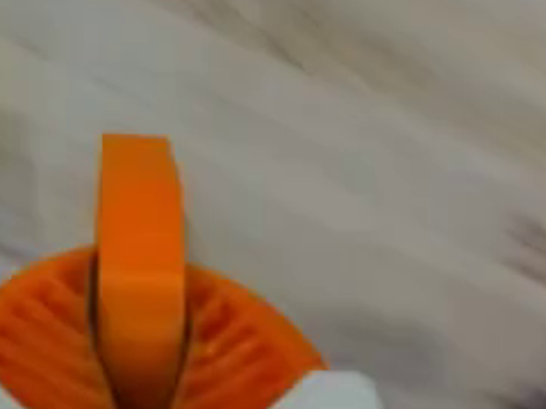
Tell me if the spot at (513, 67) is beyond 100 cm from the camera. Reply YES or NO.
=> NO
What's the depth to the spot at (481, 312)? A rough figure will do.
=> 42 cm
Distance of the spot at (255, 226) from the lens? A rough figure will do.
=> 39 cm
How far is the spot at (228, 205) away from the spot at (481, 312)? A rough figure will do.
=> 13 cm
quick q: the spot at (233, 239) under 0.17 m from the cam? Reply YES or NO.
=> NO
